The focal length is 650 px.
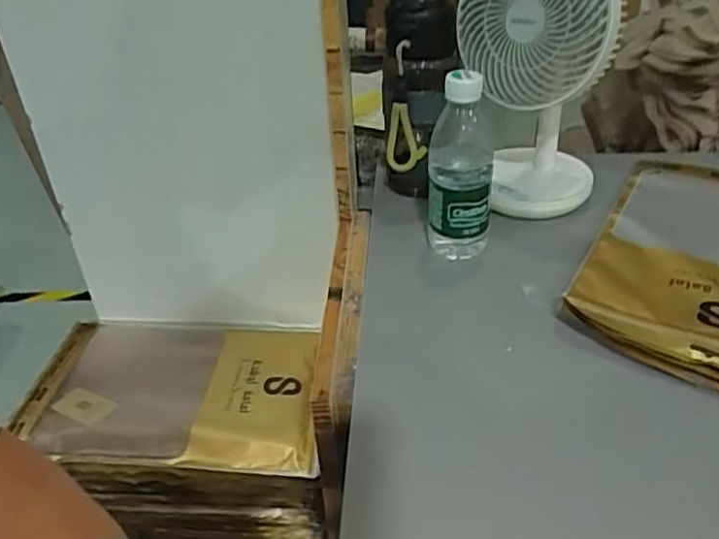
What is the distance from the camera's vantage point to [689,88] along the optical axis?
841mm

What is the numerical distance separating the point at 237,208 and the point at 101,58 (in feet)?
0.708

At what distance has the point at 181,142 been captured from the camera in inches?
28.81

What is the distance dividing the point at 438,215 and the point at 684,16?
0.577 meters

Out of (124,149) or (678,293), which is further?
(124,149)

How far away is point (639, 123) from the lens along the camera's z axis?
104.6cm

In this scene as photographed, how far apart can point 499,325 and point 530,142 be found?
0.286m

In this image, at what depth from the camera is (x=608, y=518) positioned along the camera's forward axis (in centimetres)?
44.0

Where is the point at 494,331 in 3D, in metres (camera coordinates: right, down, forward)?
(0.115, 0.053, 0.552)

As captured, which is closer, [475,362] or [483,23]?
[475,362]

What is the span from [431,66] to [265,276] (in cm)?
32.6

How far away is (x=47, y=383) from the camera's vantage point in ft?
2.500

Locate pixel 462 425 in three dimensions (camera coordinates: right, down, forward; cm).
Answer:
(7.6, 11.5, 47.5)

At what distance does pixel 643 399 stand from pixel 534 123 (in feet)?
1.088

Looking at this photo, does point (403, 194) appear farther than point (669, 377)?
Yes

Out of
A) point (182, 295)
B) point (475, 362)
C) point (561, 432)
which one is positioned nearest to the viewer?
point (561, 432)

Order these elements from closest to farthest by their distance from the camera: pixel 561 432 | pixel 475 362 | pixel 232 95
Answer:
pixel 561 432
pixel 475 362
pixel 232 95

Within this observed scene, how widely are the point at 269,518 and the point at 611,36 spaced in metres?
0.590

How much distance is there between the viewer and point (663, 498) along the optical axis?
44.6 cm

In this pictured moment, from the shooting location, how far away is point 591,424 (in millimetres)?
476

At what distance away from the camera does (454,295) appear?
0.611 meters

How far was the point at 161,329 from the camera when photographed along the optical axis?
843 millimetres

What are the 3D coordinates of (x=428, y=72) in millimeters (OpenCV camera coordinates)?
(76, -218, 716)
